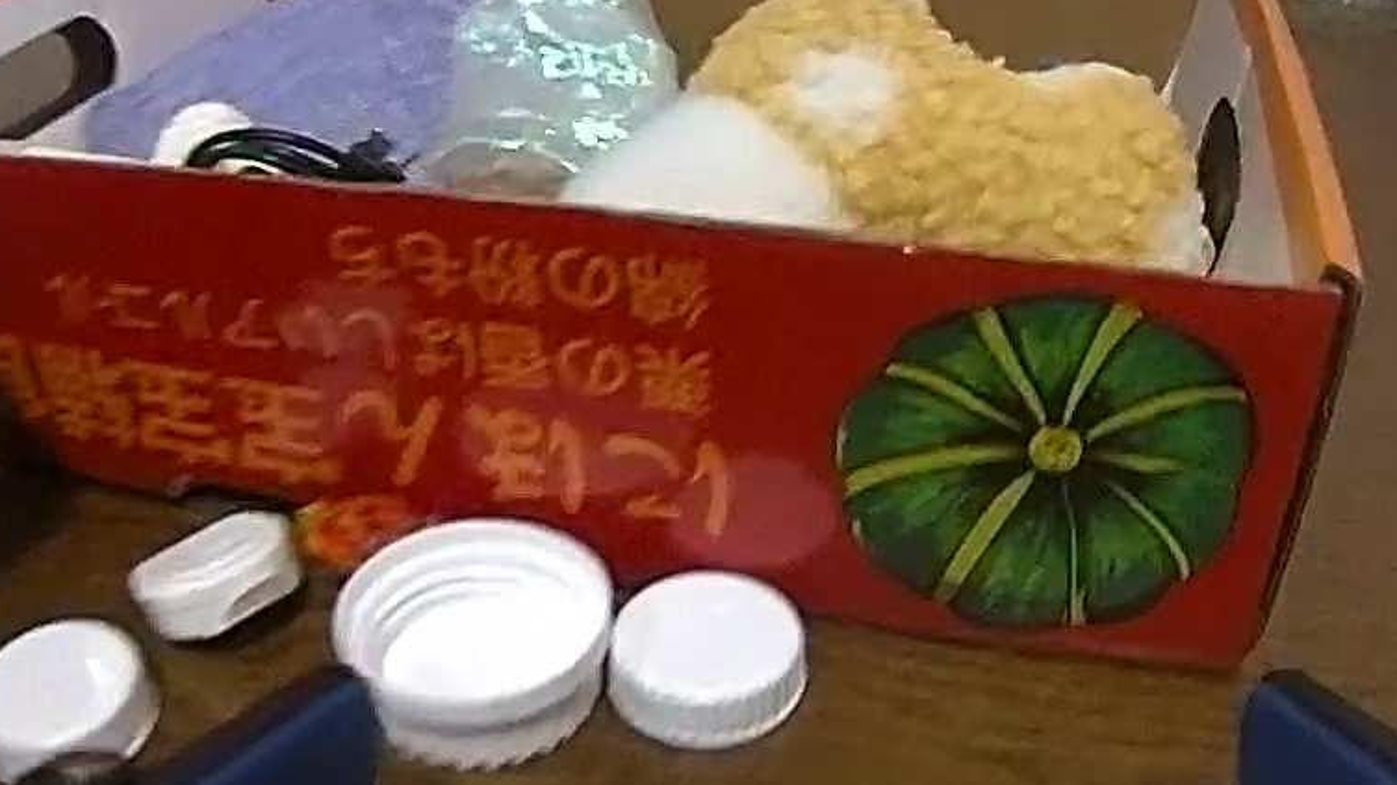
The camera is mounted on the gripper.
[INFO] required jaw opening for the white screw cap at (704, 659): 29 millimetres.
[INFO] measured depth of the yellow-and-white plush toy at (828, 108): 244 millimetres.
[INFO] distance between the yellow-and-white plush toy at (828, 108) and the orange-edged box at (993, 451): 77 millimetres.
